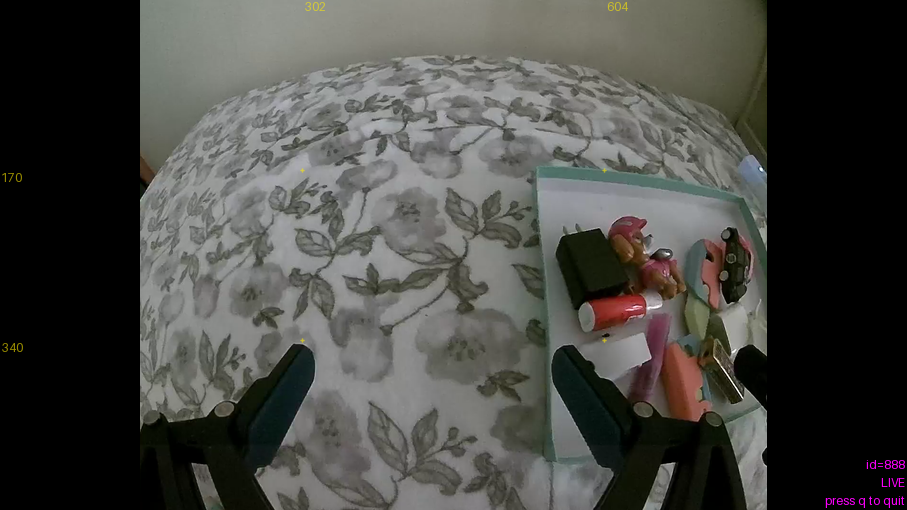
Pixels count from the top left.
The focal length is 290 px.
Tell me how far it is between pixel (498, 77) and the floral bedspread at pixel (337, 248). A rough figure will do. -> ~35 centimeters.
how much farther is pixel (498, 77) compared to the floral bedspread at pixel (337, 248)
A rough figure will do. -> ~14 centimeters.
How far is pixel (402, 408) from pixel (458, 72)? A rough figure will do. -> ~46 centimeters.
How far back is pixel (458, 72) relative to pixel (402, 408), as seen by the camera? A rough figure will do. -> ~22 centimeters.
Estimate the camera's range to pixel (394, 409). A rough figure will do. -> ~18 centimeters.
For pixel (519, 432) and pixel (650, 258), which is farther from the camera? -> Pixel (650, 258).
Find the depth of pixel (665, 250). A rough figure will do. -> ~19 centimeters.
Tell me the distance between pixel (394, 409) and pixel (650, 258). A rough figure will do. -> ~23 centimeters.
